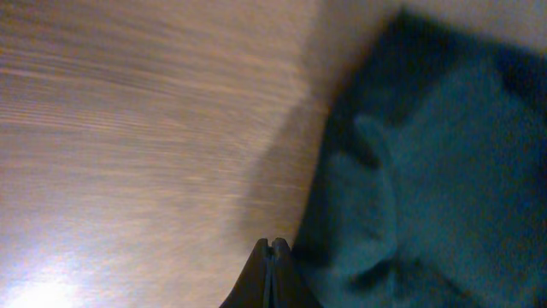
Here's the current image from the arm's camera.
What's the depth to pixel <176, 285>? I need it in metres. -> 0.168 m
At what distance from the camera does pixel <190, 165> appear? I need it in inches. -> 6.2 in
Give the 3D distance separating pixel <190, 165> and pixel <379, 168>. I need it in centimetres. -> 11.1 cm
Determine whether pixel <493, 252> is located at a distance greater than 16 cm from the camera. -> Yes
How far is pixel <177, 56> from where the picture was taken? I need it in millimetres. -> 146 mm
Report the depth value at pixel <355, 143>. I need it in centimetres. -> 16.2 cm
